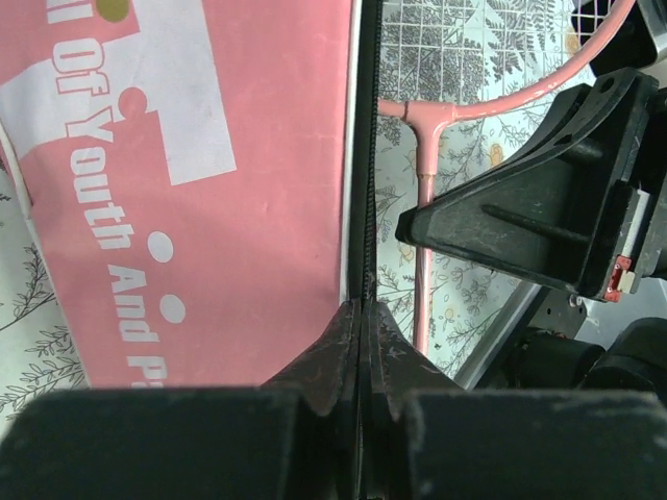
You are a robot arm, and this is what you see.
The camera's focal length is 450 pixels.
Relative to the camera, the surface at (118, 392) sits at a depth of 3 cm.
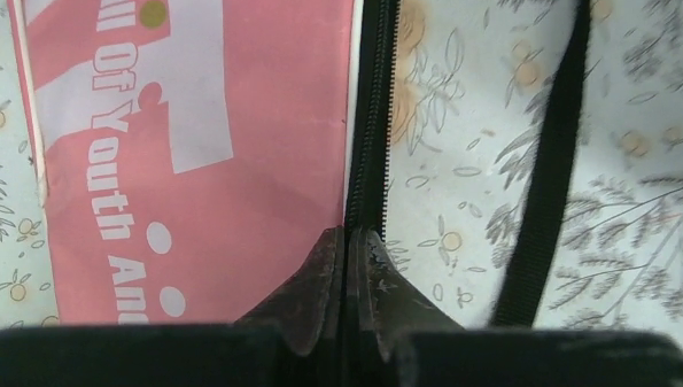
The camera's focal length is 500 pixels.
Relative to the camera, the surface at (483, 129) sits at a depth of 24 cm.
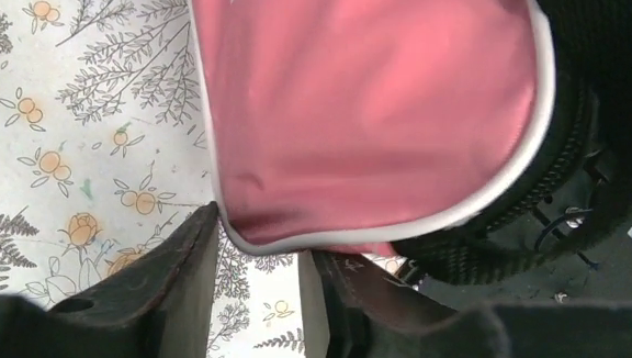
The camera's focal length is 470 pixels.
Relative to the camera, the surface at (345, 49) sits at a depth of 11 cm.
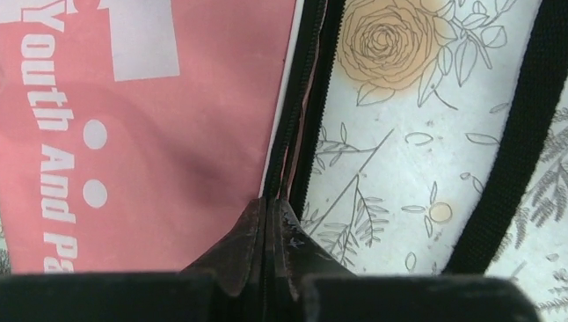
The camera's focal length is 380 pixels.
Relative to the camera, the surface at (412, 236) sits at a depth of 17 cm.
